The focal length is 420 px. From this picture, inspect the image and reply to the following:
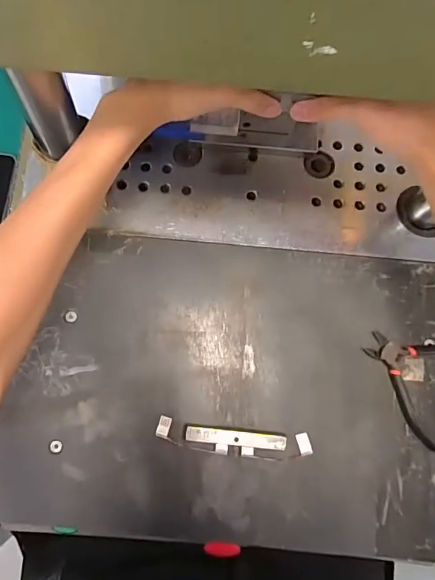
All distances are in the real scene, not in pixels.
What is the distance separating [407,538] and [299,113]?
0.416 m

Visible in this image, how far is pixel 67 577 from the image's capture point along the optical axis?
52.3cm

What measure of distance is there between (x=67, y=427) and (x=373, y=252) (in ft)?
1.239

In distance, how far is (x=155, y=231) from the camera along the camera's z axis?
46.5cm

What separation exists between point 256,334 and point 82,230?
220mm

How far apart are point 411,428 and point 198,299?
25.0 cm

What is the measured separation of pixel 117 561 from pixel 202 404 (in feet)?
0.770

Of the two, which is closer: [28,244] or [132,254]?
[28,244]

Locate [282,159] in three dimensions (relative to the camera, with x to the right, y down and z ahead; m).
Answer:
(0.074, -0.154, 0.506)

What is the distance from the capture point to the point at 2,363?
0.911 feet

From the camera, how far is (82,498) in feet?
1.323

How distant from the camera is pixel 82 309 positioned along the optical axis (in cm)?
44.3

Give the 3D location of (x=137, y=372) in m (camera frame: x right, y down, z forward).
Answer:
(-0.084, 0.085, 0.436)

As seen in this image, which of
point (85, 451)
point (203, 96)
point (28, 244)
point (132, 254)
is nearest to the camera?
point (28, 244)

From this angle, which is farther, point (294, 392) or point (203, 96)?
point (294, 392)

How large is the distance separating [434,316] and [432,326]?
0.42 inches

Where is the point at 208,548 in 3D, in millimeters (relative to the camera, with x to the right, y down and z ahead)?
(-11, 275, 460)

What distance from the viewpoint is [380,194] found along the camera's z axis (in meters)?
0.514

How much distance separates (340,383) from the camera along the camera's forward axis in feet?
1.505

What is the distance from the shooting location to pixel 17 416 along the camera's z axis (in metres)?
0.414

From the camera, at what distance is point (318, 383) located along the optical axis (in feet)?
1.489

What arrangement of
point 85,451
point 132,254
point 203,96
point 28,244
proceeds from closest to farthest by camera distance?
1. point 28,244
2. point 203,96
3. point 85,451
4. point 132,254
